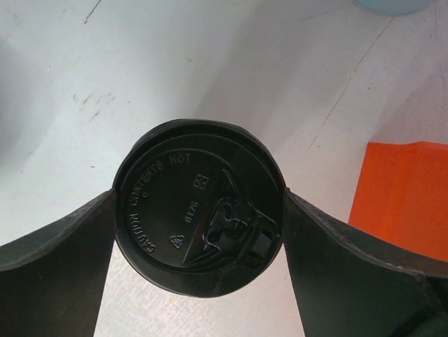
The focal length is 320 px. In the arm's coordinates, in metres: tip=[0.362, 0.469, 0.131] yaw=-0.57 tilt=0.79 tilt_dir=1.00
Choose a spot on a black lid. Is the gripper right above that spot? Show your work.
Black lid: pixel (200, 205)
Where the gripper would land: (198, 197)
Error right in the picture: about 0.001 m
Error up in the picture: about -0.003 m
Picture right, in the arm's axes = (cos(yaw), sin(yaw)) = (cos(-0.57), sin(-0.57)) = (0.842, -0.540)
Picture up, in the arm's axes = (-sin(yaw), cos(yaw)) = (0.540, 0.842)
Move = error right * picture right + error up * picture up = 0.001 * (0.842, -0.540) + (-0.003) * (0.540, 0.842) = (-0.001, -0.003) m
Goal = tip + move = (0.362, 0.469) + (-0.001, -0.003) = (0.361, 0.466) m
Length of the move = sqrt((-0.001)^2 + (-0.003)^2) = 0.003 m
Lined up (within 0.02 m)? 0.003 < 0.02, so yes
